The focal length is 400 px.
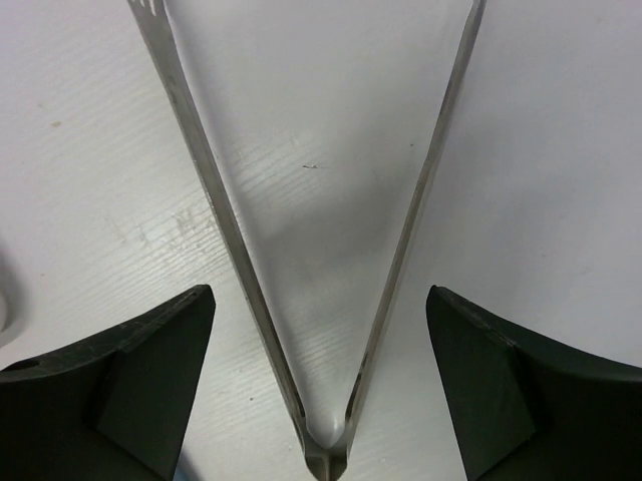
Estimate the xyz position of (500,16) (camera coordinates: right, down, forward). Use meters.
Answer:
(0.080, -0.098, 0.172)

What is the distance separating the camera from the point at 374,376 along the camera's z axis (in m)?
0.198

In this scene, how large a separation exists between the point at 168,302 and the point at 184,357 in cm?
1.8

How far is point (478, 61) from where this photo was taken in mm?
175

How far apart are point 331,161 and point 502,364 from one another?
0.120m

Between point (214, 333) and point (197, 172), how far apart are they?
7.9 centimetres

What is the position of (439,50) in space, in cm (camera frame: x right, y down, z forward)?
(5.4, -8.4, 17.4)

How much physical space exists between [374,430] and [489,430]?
12.1 centimetres

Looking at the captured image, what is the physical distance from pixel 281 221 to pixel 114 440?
4.70 inches

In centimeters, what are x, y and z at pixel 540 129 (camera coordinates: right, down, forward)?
(10.1, -5.0, 17.8)

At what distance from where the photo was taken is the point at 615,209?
0.600ft

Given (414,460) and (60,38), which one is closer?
(60,38)

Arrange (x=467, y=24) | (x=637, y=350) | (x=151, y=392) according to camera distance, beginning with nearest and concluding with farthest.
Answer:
(x=151, y=392) < (x=467, y=24) < (x=637, y=350)

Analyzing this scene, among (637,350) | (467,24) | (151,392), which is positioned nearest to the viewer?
(151,392)

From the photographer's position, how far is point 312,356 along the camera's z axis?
197 mm

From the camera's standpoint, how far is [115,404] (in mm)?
82

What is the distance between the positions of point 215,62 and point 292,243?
0.293 ft

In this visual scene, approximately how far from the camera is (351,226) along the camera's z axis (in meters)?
0.187

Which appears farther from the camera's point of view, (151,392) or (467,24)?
(467,24)

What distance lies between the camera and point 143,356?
0.094m

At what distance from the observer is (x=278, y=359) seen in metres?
0.198

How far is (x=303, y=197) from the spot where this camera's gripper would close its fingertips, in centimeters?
5.4

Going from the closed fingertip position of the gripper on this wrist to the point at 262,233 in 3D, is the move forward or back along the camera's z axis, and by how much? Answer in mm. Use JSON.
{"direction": "forward", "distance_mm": 39}

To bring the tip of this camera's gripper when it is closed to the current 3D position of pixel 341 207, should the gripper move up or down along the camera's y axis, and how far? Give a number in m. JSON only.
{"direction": "up", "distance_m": 0.035}

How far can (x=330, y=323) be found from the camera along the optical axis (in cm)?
19.4

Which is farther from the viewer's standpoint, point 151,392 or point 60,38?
point 60,38

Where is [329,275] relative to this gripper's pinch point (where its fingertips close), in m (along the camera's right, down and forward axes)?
(0.006, -0.003, 0.041)
